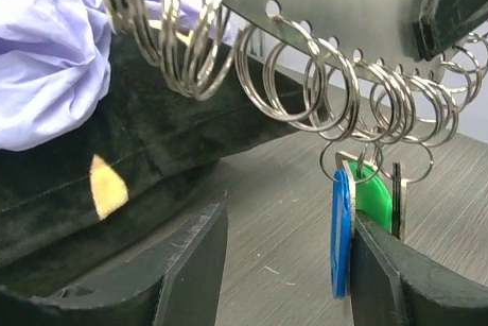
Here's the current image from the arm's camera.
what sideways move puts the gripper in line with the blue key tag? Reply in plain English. Something like 0.020 metres right.
